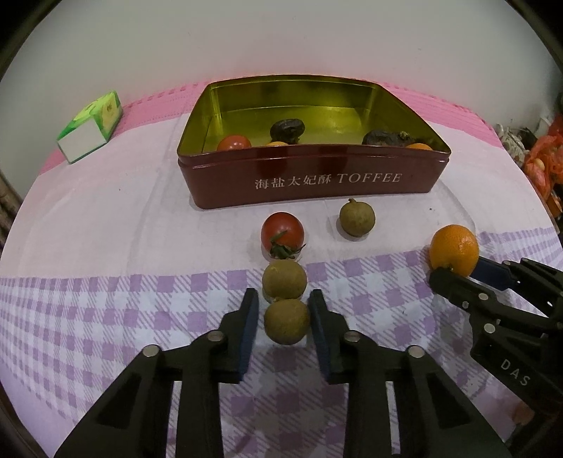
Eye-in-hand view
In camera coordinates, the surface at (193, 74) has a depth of 31.6 centimetres.
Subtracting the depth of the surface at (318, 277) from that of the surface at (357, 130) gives 9.6 centimetres.
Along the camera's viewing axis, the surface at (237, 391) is 9.6 centimetres out.
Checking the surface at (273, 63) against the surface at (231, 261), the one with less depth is the surface at (231, 261).
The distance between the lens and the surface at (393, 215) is 16.2 centimetres.
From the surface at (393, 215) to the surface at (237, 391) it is 17.0 centimetres.
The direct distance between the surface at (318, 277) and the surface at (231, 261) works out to 5.8 centimetres.
